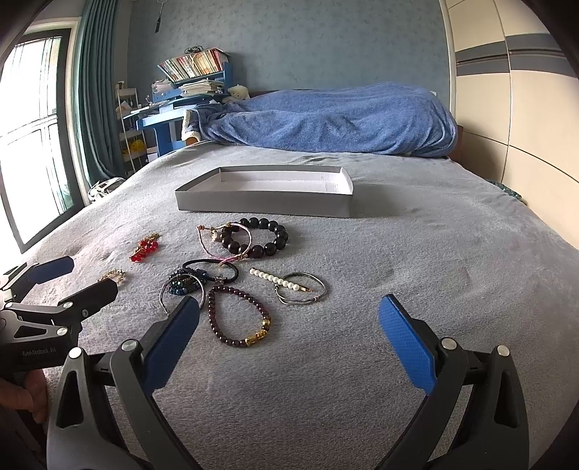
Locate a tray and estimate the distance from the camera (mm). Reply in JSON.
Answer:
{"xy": [263, 199], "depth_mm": 324}

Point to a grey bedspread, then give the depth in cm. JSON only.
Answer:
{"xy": [415, 253], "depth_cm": 23.9}

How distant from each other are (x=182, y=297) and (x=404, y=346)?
0.19 m

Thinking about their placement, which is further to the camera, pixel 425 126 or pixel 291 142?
pixel 291 142

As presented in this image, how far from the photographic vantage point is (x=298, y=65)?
1.40m

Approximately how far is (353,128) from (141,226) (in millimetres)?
930

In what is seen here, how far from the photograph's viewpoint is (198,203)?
1.135ft

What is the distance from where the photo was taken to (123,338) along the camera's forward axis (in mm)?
139

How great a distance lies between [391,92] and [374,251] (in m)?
1.11

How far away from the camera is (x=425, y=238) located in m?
0.27

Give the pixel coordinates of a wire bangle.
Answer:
[169, 295]

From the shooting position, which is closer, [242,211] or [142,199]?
[242,211]

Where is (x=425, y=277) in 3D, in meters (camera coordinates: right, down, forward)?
(0.147, 0.043, 0.201)

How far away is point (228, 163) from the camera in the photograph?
2.242 feet

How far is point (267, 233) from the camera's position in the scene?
291mm

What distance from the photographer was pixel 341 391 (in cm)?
11.2

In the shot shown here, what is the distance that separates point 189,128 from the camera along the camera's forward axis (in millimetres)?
988

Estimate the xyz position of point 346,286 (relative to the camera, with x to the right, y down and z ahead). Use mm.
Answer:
(56, 46, 202)

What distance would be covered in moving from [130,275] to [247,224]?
171 mm

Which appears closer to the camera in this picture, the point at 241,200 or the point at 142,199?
the point at 241,200
